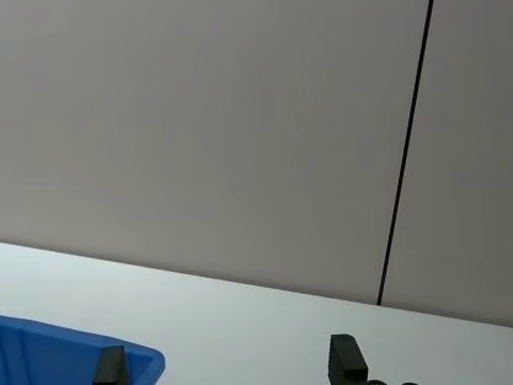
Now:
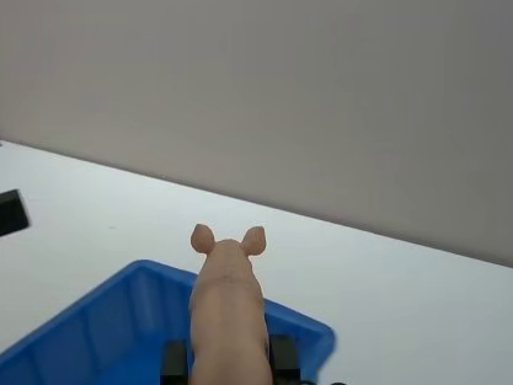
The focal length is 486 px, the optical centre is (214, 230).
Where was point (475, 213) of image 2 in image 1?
[275, 250]
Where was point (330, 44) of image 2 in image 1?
[148, 113]
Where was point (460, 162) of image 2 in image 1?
[260, 210]
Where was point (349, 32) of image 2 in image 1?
[163, 104]
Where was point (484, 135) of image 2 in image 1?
[274, 187]
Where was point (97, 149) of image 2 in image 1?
out of view
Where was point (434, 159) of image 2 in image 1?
[240, 207]
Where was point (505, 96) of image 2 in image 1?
[285, 156]
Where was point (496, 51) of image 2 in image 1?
[275, 122]
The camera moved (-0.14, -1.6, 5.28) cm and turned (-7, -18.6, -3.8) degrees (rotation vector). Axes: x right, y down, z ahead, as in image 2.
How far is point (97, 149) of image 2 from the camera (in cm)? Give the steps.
In image 1: out of view, so can't triangulate
Depth by eye ≈ 74.8 cm
